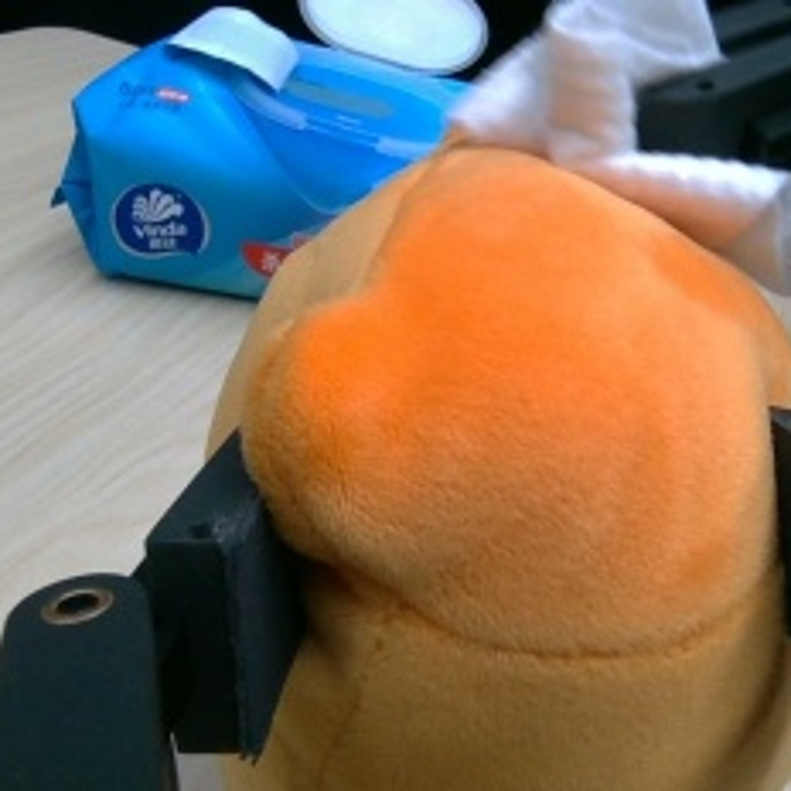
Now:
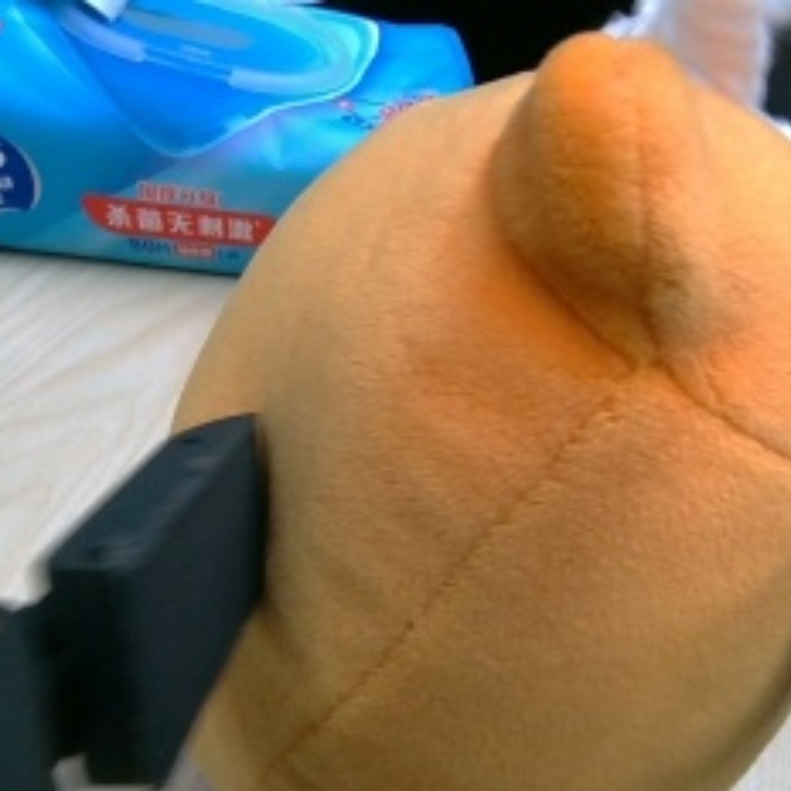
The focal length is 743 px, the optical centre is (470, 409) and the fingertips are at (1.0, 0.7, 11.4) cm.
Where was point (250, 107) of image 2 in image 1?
[393, 171]
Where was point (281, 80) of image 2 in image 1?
[419, 147]
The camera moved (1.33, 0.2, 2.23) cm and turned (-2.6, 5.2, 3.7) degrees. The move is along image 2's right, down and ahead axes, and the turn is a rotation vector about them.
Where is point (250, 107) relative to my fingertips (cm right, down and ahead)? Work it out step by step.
In image 1: (393, 171)
Lens distortion: small
Without the rotation = (393, 171) rotated by (2.6, -5.2, -3.7) degrees = (305, 137)
Disparity in x = 305 - 250 = 55 px
Pixels from centre = 305 - 470 = -165 px
Depth = (focal length × move right - pixels from centre × move ahead) / disparity = (743 × 1.33 - (-165) × 2.23) / 55 = (988.19 - (-367.95)) / 55 = 1356.14 / 55 = 24.7 cm
Right of the camera = (x - centre x) × depth / focal length = (250 - 470) × 24.7 / 743 = -7.3 cm
Down from the camera = (y - centre y) × depth / focal length = (107 - 409) × 24.7 / 743 = -10.0 cm
Offset = (right, down, depth) - fingertips = (-7.3, -10.0, 24.7) - (1.0, 0.7, 11.4) = (-8.3, -10.7, 13.3) cm
Between the fingers? no
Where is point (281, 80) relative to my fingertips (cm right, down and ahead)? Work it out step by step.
In image 1: (419, 147)
Lens distortion: small
Without the rotation = (419, 147) rotated by (2.6, -5.2, -3.7) degrees = (331, 111)
Disparity in x = 331 - 281 = 50 px
Pixels from centre = 331 - 470 = -139 px
Depth = (focal length × move right - pixels from centre × move ahead) / disparity = (743 × 1.33 - (-139) × 2.23) / 50 = (988.19 - (-309.97)) / 50 = 1298.16 / 50 = 26.0 cm
Right of the camera = (x - centre x) × depth / focal length = (281 - 470) × 26.0 / 743 = -6.6 cm
Down from the camera = (y - centre y) × depth / focal length = (80 - 409) × 26.0 / 743 = -11.5 cm
Offset = (right, down, depth) - fingertips = (-6.6, -11.5, 26.0) - (1.0, 0.7, 11.4) = (-7.6, -12.2, 14.6) cm
Between the fingers? no
